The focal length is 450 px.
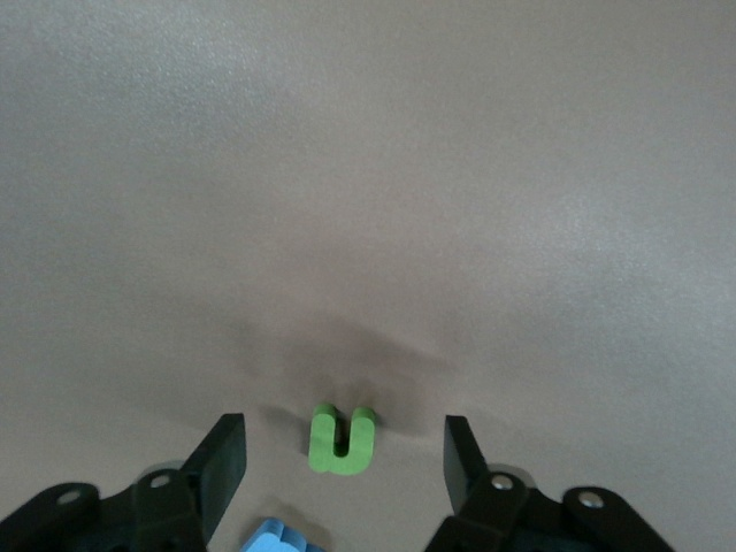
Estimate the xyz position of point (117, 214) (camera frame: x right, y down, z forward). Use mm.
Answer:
(-87, -23, 152)

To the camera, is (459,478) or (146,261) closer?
(459,478)

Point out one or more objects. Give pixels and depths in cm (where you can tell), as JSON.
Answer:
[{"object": "blue letter", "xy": [277, 539]}, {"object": "green letter", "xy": [343, 464], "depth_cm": 16.3}]

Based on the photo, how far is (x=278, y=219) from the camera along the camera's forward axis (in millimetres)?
153

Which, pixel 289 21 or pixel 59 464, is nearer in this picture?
pixel 289 21

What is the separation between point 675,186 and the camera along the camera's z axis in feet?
0.497

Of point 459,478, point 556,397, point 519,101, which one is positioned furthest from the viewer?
point 556,397

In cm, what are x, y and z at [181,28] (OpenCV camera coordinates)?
(-6.1, -8.1, 14.1)

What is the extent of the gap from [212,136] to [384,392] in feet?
0.356

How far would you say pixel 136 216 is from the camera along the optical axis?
0.153 metres

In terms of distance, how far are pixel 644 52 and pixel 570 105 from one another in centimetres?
2.8

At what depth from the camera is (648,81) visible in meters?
0.145

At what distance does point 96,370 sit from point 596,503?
16.6 centimetres

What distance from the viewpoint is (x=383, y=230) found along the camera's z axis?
0.154 meters

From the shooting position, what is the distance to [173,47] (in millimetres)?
142

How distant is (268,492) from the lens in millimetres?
174

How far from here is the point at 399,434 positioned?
170 mm

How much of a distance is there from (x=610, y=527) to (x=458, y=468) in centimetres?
4.1
